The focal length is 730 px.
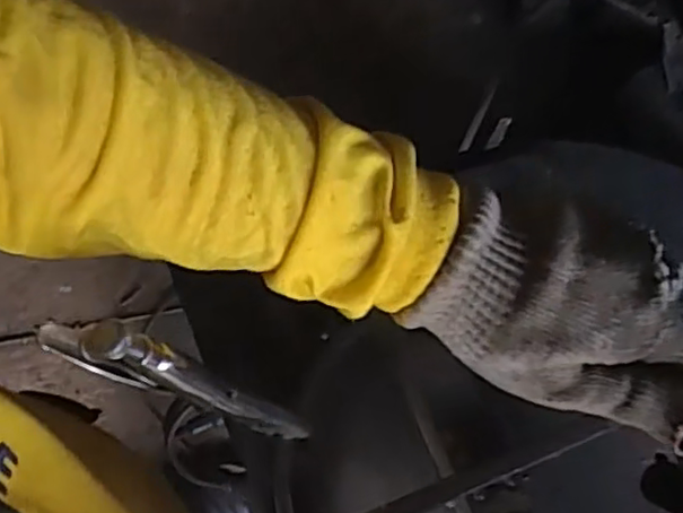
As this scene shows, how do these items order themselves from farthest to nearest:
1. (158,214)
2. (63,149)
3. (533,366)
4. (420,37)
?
(420,37) → (533,366) → (158,214) → (63,149)

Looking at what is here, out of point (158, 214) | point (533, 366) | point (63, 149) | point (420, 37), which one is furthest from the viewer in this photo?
point (420, 37)

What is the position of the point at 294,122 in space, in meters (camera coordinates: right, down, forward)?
(-0.019, -0.054, 0.293)

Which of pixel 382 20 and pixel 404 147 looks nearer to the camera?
pixel 404 147

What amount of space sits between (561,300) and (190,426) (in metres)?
0.656

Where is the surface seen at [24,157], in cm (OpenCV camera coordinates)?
(-10.9, -3.4, 25.0)

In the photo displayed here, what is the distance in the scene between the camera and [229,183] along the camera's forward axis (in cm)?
27.9

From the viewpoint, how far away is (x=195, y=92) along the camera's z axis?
0.895 ft

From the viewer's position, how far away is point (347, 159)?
0.961 feet

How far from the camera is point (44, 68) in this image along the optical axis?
0.240 m

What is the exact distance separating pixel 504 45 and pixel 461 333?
4.425ft

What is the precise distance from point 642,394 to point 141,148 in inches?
8.68

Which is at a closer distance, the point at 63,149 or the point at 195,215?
the point at 63,149

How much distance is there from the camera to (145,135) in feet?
0.859

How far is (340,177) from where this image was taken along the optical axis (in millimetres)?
290

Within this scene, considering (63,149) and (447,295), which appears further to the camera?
(447,295)

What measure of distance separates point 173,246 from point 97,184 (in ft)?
0.139

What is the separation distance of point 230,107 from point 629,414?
204mm

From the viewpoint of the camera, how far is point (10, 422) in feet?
0.777

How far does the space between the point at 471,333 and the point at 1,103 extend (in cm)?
20.2

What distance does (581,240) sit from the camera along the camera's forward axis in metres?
0.313

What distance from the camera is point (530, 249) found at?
12.26 inches

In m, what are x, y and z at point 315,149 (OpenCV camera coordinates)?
(-0.010, -0.043, 0.292)
